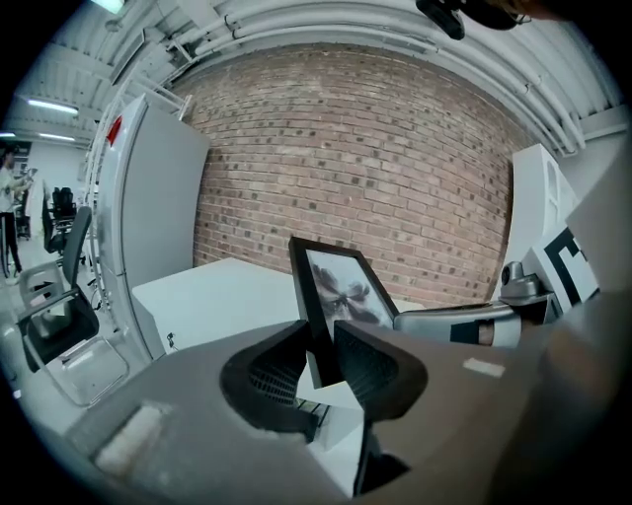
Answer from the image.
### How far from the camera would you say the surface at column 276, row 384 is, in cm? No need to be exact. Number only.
6

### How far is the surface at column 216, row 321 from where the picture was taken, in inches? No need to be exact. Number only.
13

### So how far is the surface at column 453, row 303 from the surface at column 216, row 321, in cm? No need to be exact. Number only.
120

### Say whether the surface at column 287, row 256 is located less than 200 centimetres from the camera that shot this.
Yes

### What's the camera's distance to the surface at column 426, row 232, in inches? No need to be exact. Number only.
27

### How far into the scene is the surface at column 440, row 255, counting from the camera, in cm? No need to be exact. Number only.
69

